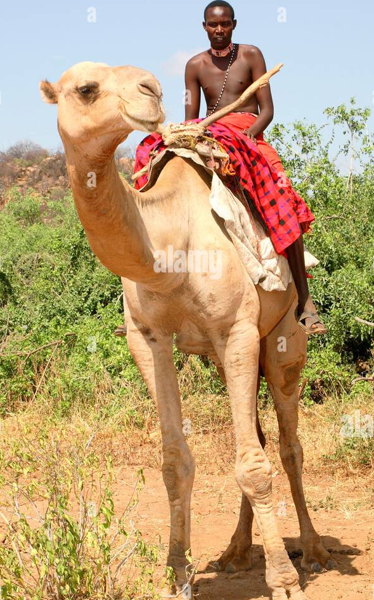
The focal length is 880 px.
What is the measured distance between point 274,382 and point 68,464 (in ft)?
5.13

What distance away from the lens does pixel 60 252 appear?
40.2 feet

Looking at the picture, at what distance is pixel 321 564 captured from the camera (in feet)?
18.9

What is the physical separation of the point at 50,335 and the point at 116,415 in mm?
1767

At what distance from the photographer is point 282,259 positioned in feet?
17.0

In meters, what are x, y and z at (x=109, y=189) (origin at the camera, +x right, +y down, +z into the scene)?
(-0.34, -0.48, 3.82)

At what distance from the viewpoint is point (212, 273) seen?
14.8 feet

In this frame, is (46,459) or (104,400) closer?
(46,459)

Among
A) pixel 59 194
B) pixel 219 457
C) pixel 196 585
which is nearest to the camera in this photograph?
pixel 196 585

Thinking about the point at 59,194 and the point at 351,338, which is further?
the point at 59,194

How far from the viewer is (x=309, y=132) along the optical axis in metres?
12.2

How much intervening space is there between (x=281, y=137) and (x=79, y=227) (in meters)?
3.16

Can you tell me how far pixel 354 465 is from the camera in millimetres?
7626

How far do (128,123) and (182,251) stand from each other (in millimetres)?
1143

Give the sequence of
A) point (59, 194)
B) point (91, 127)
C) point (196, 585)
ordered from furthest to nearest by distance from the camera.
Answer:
point (59, 194) > point (196, 585) > point (91, 127)

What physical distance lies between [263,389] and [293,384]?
3428 mm

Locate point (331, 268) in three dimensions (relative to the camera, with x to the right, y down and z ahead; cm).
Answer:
(170, -37, 1036)

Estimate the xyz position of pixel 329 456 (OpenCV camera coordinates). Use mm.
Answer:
(1268, 1389, 7798)

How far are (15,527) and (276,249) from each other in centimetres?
226

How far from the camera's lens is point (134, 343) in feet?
15.8

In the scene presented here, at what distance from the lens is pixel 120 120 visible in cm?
350

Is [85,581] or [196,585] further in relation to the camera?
[196,585]

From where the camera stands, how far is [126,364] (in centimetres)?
948
